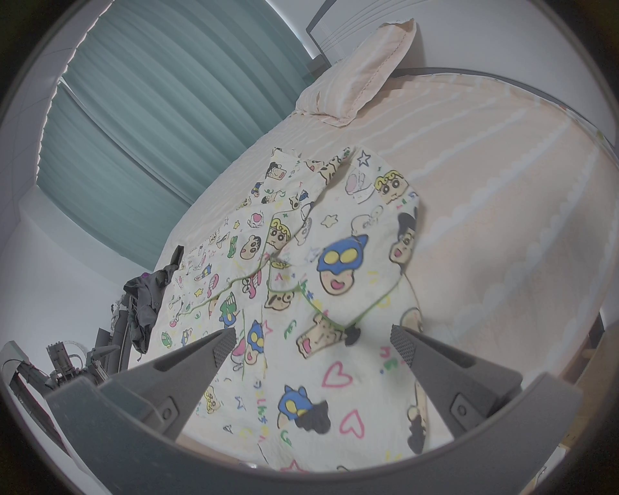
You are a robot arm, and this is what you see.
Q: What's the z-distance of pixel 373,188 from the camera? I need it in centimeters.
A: ~18.3 cm
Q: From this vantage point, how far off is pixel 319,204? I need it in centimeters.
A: ~23.8 cm
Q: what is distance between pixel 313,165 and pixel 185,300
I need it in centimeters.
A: ~41.7 cm
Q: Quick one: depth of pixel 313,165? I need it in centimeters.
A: ~28.4 cm
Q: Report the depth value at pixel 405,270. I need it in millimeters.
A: ~135 mm
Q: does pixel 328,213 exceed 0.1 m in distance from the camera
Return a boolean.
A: true
